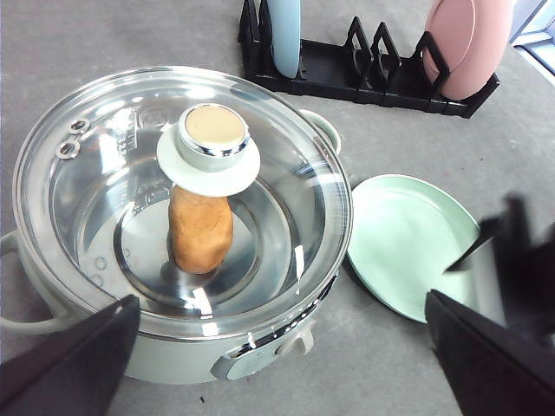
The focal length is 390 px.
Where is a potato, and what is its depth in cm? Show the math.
Pixel: (201, 230)
Edge pixels: (169, 229), (232, 232)
Span in pixels = √((232 - 169)² + (232 - 229)²) = 63 px
Physical span ≈ 5.3 cm
Distance = focal length × physical span / span in pixels = 390 × 5.3 / 63 = 32.8 cm
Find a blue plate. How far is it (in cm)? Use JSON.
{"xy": [284, 35], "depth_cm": 49.0}
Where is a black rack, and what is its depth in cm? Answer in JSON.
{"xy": [364, 73], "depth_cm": 61.2}
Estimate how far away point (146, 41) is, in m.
0.584
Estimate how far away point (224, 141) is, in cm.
25.5
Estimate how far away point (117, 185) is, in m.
0.365
